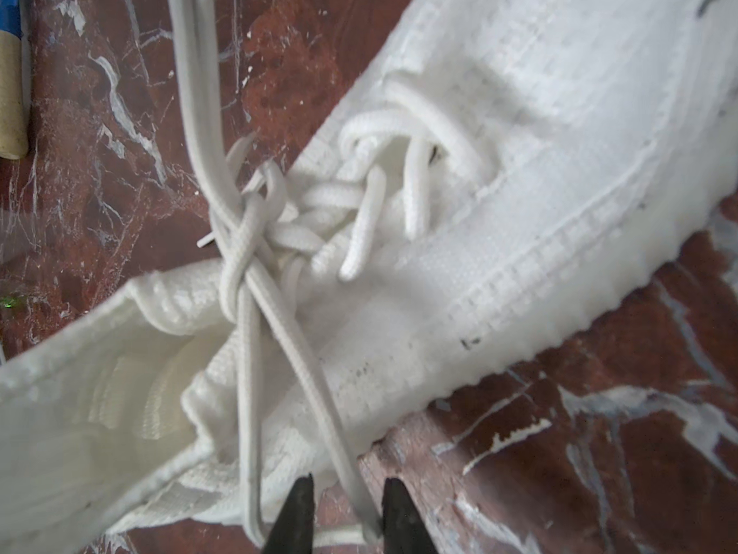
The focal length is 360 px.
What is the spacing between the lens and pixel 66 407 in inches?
3.59

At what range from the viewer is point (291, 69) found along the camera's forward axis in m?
0.160

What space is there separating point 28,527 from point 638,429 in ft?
0.486

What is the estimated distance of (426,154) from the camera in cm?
8.3

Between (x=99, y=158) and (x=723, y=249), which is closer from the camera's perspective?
(x=723, y=249)

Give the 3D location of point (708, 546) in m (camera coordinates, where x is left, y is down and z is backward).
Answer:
(-0.084, 0.063, -0.096)

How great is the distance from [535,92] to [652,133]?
25 mm

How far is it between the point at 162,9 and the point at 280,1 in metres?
0.091

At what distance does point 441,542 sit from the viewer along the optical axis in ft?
0.403

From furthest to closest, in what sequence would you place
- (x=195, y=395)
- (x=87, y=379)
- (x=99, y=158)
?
(x=99, y=158) → (x=87, y=379) → (x=195, y=395)

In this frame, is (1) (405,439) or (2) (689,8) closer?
(2) (689,8)

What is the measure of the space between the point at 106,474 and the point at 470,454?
0.106 meters

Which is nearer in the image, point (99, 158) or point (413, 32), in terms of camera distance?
point (413, 32)

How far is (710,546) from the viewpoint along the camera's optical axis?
95 millimetres

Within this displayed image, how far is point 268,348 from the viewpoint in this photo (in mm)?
83

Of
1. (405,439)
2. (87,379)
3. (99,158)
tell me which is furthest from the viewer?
(99,158)

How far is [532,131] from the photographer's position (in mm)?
85

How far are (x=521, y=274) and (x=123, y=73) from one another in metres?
0.257

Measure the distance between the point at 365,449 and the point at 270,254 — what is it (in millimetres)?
68

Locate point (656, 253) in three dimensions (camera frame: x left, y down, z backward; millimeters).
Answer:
(-66, -5, -89)

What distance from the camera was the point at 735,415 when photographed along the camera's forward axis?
0.311 ft

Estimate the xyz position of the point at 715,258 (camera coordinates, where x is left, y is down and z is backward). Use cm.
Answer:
(-8.6, -0.4, -9.8)

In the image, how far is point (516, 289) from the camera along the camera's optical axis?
9.0 centimetres
